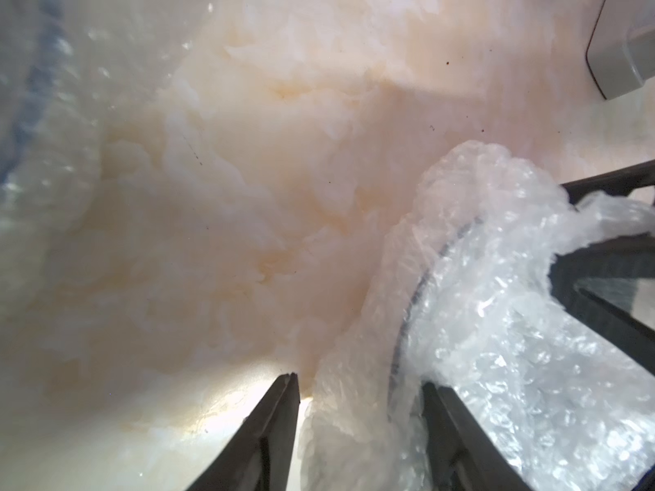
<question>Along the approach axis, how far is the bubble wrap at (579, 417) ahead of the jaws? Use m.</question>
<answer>Around 0.006 m to go.</answer>
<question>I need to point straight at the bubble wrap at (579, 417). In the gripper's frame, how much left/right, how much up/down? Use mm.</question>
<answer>You'd move 90 mm right and 23 mm down.</answer>
